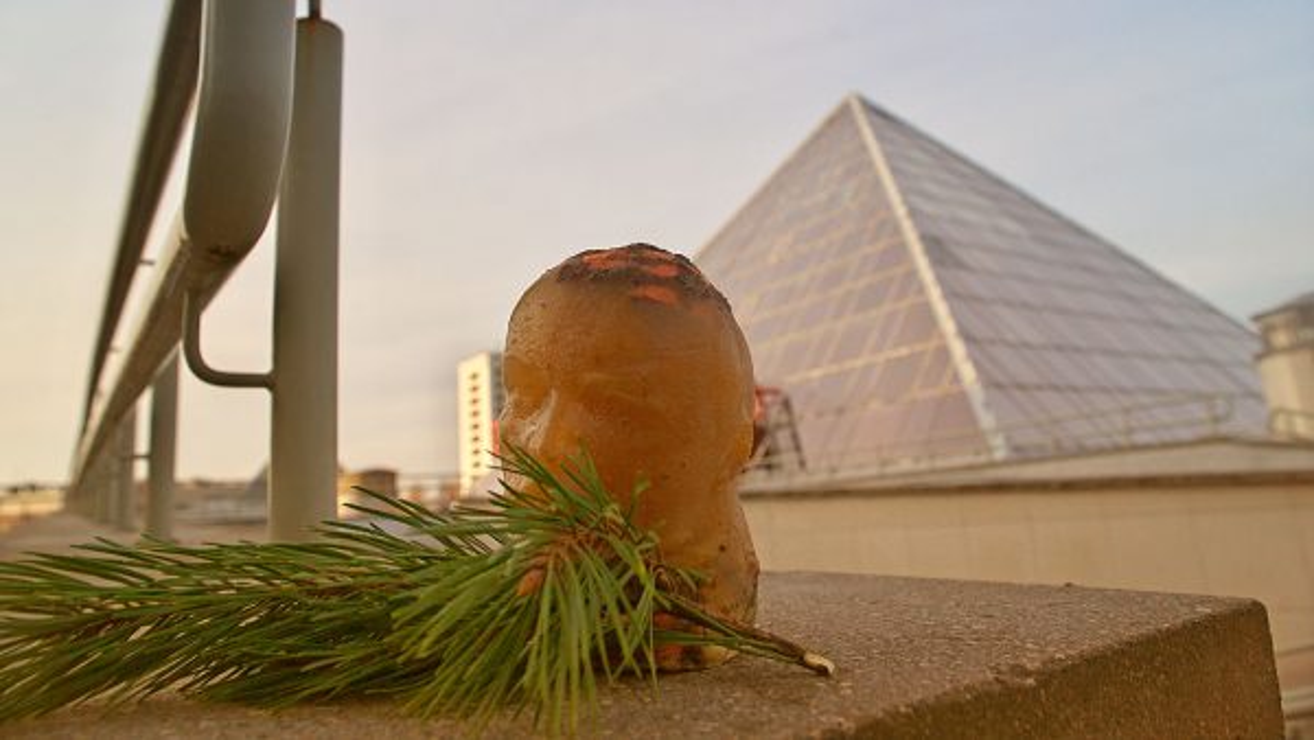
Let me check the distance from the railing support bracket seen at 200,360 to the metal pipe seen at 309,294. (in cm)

15.7 centimetres

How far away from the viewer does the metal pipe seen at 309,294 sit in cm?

The depth is 132.9 centimetres.

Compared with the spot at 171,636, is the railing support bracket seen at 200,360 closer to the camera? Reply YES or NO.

NO

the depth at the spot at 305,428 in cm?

Close to 131.3 centimetres.

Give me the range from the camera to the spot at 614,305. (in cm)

Depth: 76.0 centimetres.

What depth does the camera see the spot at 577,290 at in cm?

About 77.1 centimetres from the camera.

